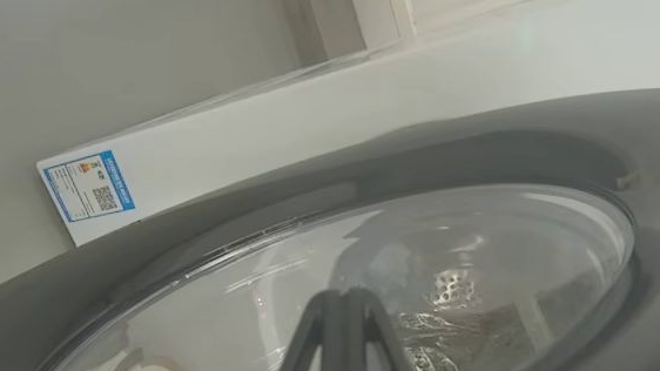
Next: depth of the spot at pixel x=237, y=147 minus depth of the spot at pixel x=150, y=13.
-27.7 centimetres
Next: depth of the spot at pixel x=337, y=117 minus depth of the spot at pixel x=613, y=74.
10.4 centimetres
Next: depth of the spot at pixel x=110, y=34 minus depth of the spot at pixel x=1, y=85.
13.3 centimetres
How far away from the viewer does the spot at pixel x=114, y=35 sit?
75.7 centimetres
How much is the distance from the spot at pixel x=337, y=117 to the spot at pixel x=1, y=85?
38.1 centimetres
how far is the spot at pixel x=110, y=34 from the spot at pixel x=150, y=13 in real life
8.5 centimetres
